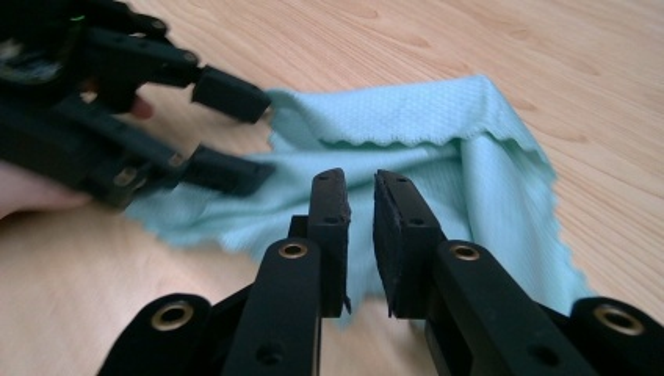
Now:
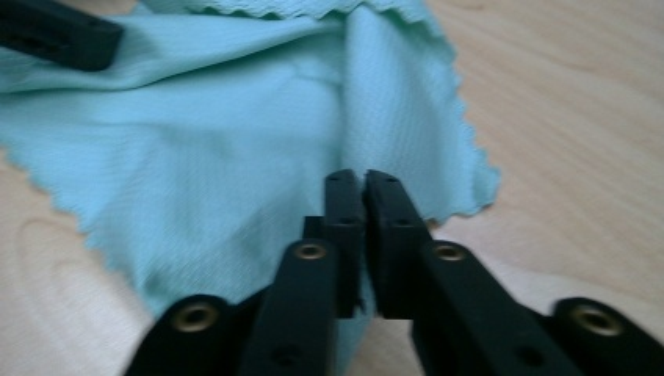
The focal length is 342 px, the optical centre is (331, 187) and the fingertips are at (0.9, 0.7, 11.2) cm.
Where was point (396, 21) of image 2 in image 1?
[512, 150]
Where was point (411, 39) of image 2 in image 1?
[520, 166]
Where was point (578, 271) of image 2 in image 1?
out of view
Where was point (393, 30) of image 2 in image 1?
[508, 157]
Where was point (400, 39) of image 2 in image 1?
[512, 165]
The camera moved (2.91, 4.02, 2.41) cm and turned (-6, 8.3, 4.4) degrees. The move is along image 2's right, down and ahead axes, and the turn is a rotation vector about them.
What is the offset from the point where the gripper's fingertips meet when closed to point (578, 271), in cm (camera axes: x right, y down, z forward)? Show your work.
Same point in image 1: out of view, so can't triangulate
Depth by eye ≈ 12.6 cm
Right of the camera = (x − centre x) × depth ÷ focal length = (578 − 331) × 12.6 ÷ 342 = 9.1 cm
Down from the camera = (y − centre y) × depth ÷ focal length = (271 − 187) × 12.6 ÷ 342 = 3.1 cm
Offset = (right, down, depth) − fingertips = (9.1, 3.1, 12.6) − (0.9, 0.7, 11.2) = (8.2, 2.4, 1.4) cm
Would closing now pinch that exact spot? no
